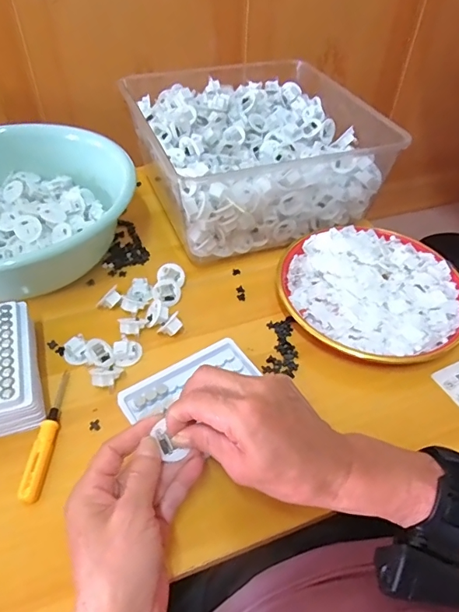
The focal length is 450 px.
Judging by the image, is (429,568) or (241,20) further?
(241,20)

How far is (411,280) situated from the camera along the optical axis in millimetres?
543

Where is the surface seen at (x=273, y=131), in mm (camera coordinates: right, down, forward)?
(61, -244, 628)

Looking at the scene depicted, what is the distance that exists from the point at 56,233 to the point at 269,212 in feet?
0.867

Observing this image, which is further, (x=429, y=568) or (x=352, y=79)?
(x=352, y=79)

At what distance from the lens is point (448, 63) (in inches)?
41.02

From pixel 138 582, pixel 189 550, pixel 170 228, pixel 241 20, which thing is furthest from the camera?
pixel 241 20

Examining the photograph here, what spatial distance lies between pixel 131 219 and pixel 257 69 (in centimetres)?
29.8

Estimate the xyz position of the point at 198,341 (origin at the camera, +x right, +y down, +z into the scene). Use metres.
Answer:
(-0.034, 0.039, 0.499)

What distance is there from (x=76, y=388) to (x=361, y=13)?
91.6cm

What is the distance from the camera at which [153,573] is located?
278 mm

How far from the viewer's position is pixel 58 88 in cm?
81.2

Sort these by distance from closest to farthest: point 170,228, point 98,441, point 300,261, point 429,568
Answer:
point 429,568 → point 98,441 → point 300,261 → point 170,228

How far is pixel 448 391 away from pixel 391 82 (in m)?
0.863

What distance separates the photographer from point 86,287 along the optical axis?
1.763ft

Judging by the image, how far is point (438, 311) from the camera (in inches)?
20.22

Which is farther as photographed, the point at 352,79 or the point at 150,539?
the point at 352,79

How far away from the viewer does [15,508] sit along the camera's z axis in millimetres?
372

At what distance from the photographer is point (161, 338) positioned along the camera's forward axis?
0.494 metres

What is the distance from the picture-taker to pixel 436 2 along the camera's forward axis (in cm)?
92.3

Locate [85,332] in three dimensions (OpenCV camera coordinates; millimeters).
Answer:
(-160, 30, 498)

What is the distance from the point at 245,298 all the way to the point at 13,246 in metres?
0.285

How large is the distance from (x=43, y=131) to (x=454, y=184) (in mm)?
1319
